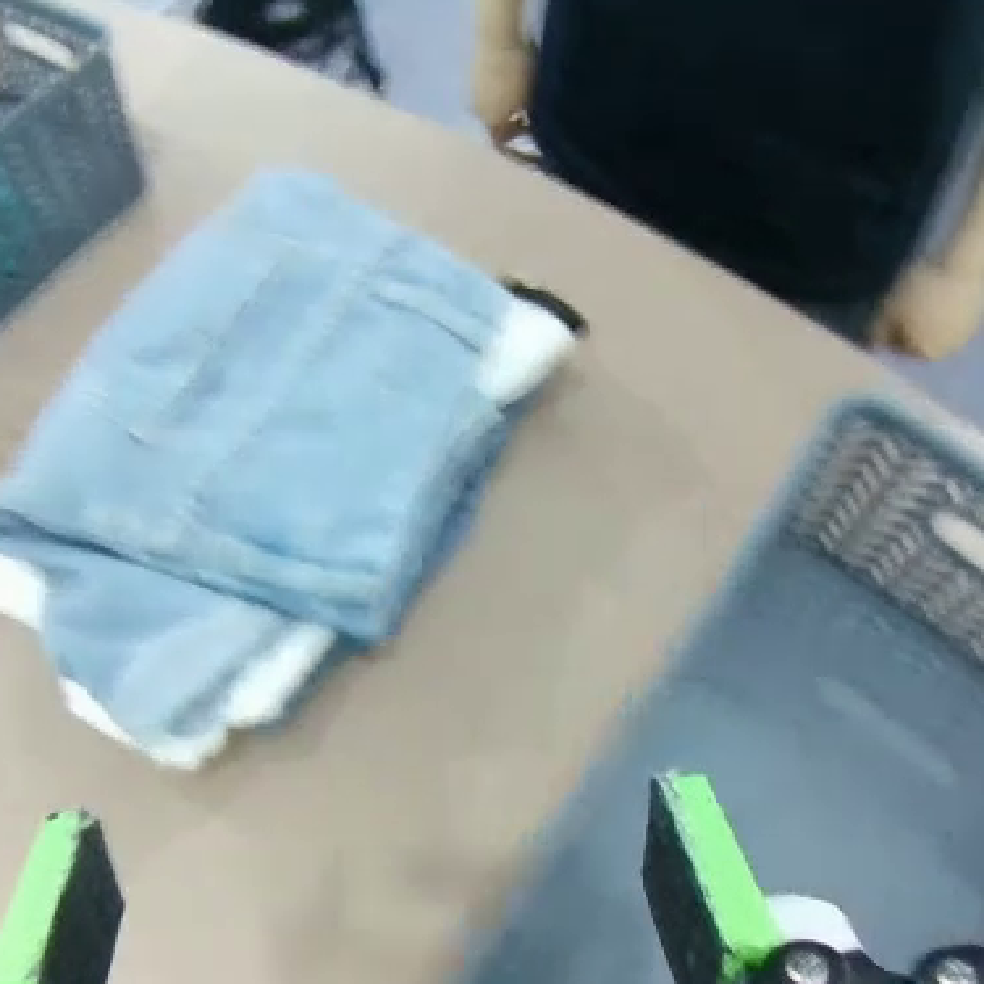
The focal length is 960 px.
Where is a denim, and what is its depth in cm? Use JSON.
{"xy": [261, 452], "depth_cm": 41.0}
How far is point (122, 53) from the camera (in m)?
0.644
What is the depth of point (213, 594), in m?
0.391
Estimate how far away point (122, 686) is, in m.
0.360
